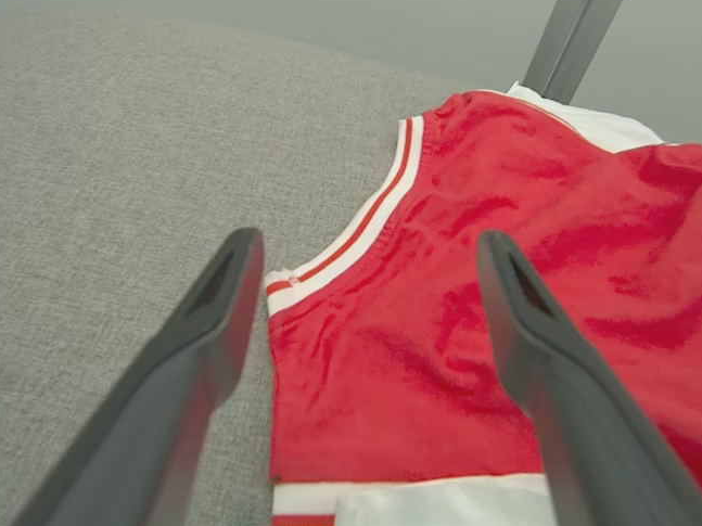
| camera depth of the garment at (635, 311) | 22.5 centimeters |
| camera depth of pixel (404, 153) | 29.4 centimeters |
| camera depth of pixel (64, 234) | 22.0 centimeters |
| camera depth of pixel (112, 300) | 20.2 centimeters |
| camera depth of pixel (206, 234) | 23.2 centimeters |
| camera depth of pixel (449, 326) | 20.6 centimeters |
